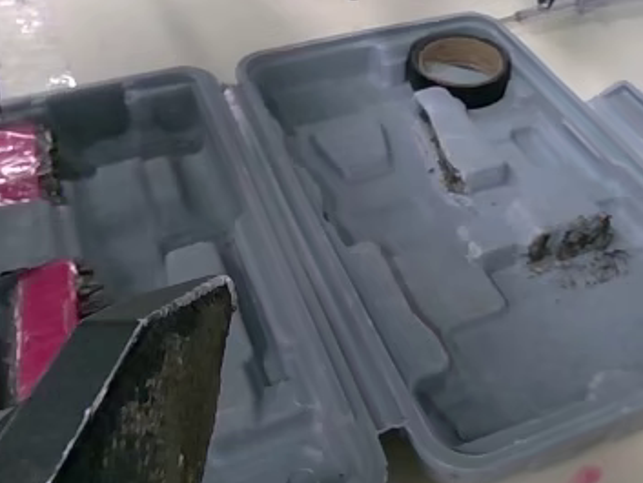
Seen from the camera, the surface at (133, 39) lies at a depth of 34.0 centimeters.
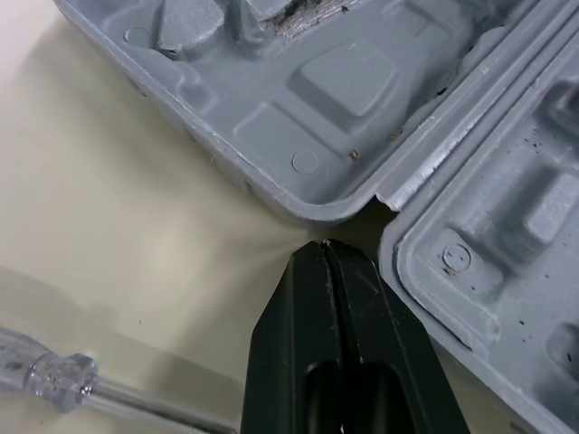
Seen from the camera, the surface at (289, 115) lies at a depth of 10.6 centimeters.
